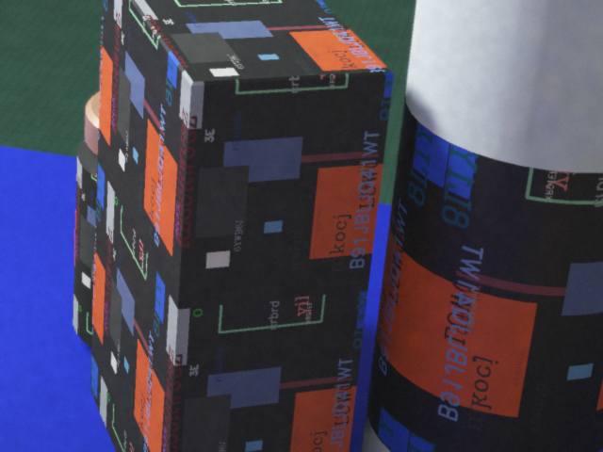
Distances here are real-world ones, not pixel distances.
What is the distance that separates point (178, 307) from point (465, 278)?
8.7 cm

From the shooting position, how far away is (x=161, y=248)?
515 mm

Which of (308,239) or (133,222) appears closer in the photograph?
(308,239)

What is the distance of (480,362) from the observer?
51.0 cm

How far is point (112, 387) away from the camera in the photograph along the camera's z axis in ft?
1.958

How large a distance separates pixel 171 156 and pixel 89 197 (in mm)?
136

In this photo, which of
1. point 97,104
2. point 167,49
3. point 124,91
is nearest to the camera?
point 167,49

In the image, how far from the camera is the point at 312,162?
495 millimetres

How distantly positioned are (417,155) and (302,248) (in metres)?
0.045

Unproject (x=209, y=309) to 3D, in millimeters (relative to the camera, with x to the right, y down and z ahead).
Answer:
(-28, 25, 507)

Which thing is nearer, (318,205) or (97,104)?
(318,205)

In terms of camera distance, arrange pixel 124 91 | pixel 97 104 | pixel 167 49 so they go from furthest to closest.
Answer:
pixel 97 104 > pixel 124 91 > pixel 167 49

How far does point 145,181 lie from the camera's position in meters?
0.527

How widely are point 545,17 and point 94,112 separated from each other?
0.218 metres

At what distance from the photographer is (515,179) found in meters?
0.481

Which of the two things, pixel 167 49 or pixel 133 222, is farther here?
pixel 133 222

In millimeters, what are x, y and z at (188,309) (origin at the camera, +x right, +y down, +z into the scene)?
(-34, 25, 504)

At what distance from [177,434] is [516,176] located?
0.136 meters

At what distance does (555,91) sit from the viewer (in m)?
0.467

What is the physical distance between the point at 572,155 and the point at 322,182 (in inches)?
2.96

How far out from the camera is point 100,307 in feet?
1.986

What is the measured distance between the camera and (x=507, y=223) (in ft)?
1.600

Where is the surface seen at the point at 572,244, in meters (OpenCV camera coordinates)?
(0.079, 0.005, 0.489)
